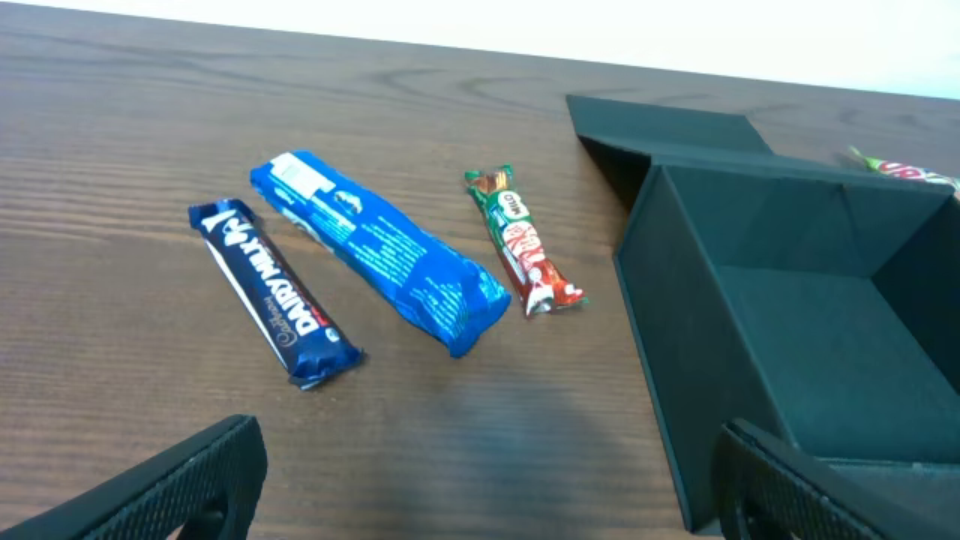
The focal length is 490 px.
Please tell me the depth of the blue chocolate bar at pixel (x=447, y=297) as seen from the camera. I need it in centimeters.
About 25.5 cm.
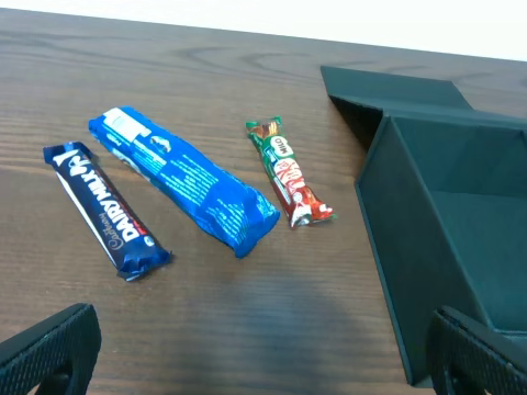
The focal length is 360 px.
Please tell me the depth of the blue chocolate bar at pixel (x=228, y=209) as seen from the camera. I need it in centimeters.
About 25.6 cm.
